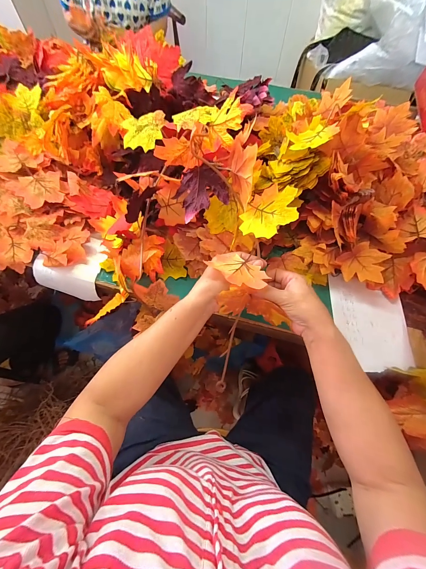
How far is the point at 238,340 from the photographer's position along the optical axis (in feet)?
3.264

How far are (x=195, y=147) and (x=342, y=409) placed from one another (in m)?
0.407

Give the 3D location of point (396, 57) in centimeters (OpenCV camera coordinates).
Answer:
(78.0, -96.2, 101.9)

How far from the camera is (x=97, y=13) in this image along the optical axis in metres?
1.104

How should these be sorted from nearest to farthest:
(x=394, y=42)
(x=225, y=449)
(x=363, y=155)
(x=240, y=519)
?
(x=240, y=519)
(x=225, y=449)
(x=363, y=155)
(x=394, y=42)

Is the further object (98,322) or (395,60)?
(395,60)

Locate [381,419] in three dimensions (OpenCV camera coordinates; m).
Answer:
(0.201, 0.160, 0.286)

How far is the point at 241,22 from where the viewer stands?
5.385 ft

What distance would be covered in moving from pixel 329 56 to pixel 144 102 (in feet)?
4.066

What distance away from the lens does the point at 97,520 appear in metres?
0.208

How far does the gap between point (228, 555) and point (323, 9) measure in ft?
6.698

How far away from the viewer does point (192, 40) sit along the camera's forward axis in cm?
172.2

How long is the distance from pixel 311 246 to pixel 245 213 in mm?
196

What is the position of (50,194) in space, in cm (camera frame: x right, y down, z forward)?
(-33.7, -18.7, 49.9)

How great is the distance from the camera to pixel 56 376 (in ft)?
3.426

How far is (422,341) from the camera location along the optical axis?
1.478 feet

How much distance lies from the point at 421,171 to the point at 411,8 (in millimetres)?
1070

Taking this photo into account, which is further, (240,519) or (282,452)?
(282,452)

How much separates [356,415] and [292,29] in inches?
89.76

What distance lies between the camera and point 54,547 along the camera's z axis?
170 millimetres

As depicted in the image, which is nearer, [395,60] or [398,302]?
[398,302]

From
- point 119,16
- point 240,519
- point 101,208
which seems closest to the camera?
point 240,519

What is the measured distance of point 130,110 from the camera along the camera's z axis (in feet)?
1.714
